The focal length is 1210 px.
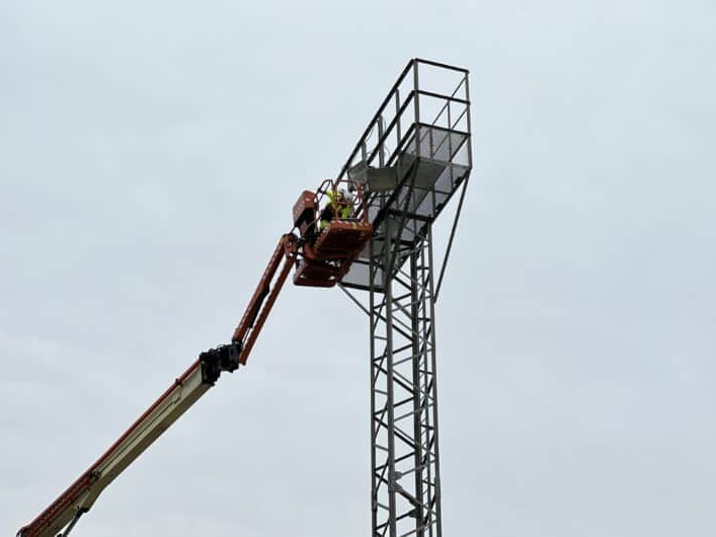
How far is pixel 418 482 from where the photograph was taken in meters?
27.1

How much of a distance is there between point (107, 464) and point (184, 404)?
11.8 ft

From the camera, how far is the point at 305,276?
97.2 feet

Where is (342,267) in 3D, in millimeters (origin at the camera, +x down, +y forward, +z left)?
(-12, 29233, 368)

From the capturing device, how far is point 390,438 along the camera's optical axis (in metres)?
26.8

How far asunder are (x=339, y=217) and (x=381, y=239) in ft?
5.51

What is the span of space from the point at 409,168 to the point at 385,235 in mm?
1832

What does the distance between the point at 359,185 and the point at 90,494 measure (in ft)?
40.6

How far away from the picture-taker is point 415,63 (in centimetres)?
2874

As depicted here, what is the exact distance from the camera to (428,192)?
28866mm

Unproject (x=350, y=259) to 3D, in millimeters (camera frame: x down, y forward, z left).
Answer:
(-207, 29000, 170)

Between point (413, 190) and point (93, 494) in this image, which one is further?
point (93, 494)

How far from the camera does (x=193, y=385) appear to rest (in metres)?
31.3

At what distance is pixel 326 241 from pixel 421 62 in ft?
16.1

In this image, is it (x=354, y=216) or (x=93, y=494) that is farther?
(x=93, y=494)

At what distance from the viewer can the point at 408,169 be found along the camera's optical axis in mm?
28005

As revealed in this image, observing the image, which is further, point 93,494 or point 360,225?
point 93,494

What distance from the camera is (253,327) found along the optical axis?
102 ft

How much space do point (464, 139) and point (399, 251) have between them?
122 inches

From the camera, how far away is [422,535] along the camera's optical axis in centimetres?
2676

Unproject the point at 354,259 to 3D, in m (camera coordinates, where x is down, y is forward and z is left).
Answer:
(-0.21, 29.30, 0.07)
